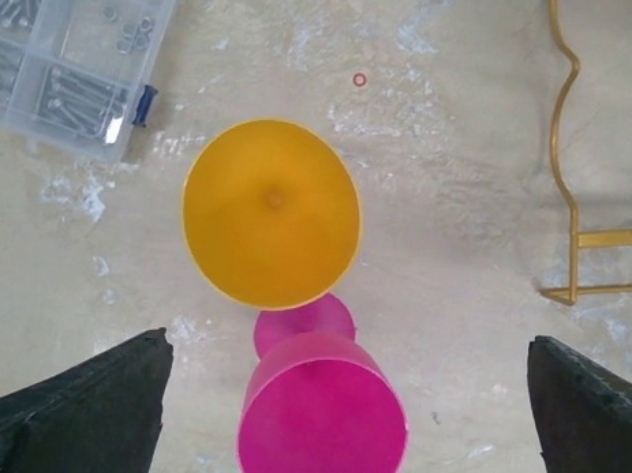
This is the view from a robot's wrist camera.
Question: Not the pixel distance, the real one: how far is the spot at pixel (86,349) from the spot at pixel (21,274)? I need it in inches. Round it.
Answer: ~3 inches

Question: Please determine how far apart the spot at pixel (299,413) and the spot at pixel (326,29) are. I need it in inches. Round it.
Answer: ~10 inches

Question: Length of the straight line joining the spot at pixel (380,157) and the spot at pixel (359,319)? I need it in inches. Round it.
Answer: ~5 inches

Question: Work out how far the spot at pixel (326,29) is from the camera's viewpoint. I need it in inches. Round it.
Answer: ~16 inches

